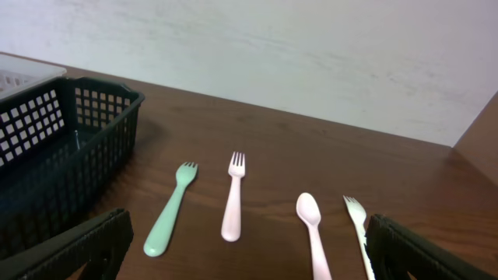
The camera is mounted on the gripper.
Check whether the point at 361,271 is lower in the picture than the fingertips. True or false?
True.
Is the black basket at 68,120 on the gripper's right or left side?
Left.
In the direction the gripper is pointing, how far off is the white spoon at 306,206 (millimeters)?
200 mm.
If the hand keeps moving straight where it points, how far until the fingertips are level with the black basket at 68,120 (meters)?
0.273 m.
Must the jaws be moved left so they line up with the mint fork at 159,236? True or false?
True.
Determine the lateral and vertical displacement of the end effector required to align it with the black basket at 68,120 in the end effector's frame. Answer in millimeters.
Left: 265 mm / down: 57 mm.
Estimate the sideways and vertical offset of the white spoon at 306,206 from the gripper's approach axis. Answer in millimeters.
Right: 80 mm / down: 153 mm.
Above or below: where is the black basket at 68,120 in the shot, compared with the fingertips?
Above.
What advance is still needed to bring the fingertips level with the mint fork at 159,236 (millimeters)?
124 mm.
